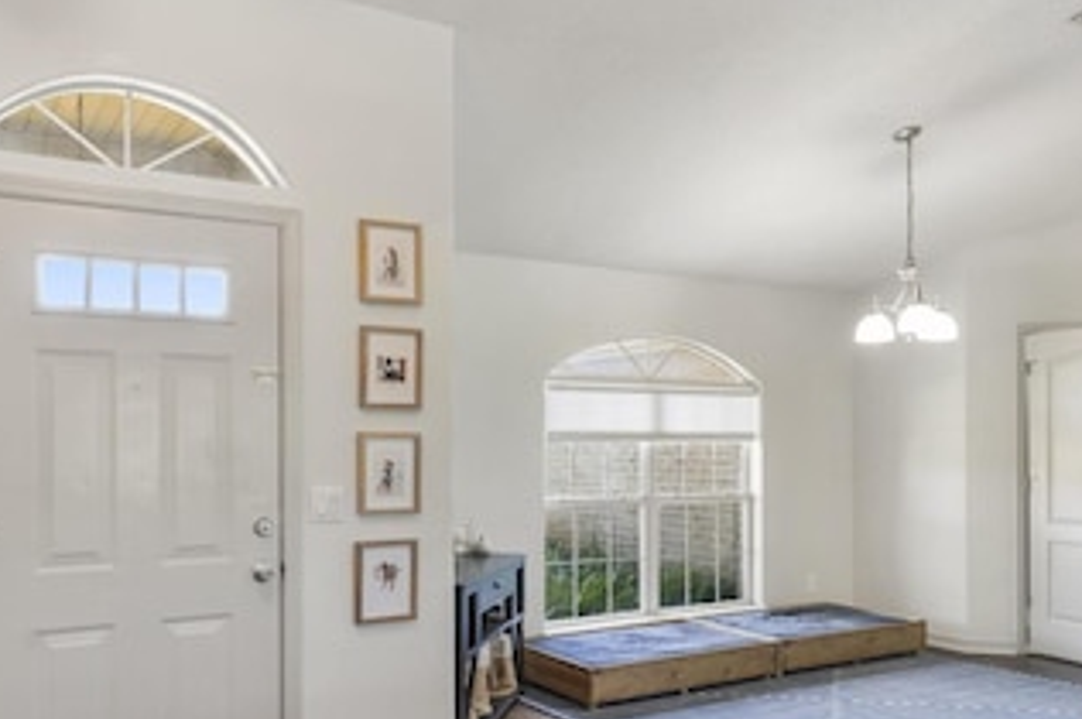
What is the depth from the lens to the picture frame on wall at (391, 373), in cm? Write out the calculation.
Opposite edges: (391, 326), (391, 409)
Physical span across the line of sight ≈ 27.8 cm
Apparent span = 409 - 326 = 83 px
Focal length ≈ 940 px
Distance from the camera = focal length · physical span / apparent span = 940 · 27.8 / 83 = 314.8 cm
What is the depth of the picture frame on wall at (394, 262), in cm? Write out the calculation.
Opposite edges: (390, 221), (390, 305)
Physical span across the line of sight ≈ 28.2 cm
Apparent span = 305 - 221 = 84 px
Distance from the camera = focal length · physical span / apparent span = 940 · 28.2 / 84 = 315.6 cm
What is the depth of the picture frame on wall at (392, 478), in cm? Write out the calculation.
Opposite edges: (388, 431), (388, 515)
Physical span across the line of sight ≈ 28.3 cm
Apparent span = 515 - 431 = 84 px
Distance from the camera = focal length · physical span / apparent span = 940 · 28.3 / 84 = 316.7 cm
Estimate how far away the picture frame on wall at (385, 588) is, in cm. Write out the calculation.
Opposite edges: (385, 540), (385, 624)
Physical span across the line of sight ≈ 28.2 cm
Apparent span = 624 - 540 = 84 px
Distance from the camera = focal length · physical span / apparent span = 940 · 28.2 / 84 = 315.6 cm
